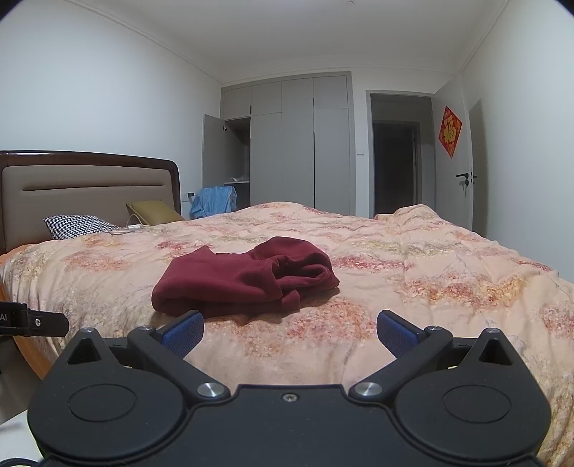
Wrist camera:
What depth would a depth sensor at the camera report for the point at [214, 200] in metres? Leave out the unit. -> 2.85
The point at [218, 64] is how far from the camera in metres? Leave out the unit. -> 2.83
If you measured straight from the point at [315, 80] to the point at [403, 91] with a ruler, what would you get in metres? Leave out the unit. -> 1.07
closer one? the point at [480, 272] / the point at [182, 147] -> point at [480, 272]
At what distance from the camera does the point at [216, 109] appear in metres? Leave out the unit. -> 3.10
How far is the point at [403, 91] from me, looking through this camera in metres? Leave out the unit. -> 2.60
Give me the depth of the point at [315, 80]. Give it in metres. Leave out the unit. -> 2.84
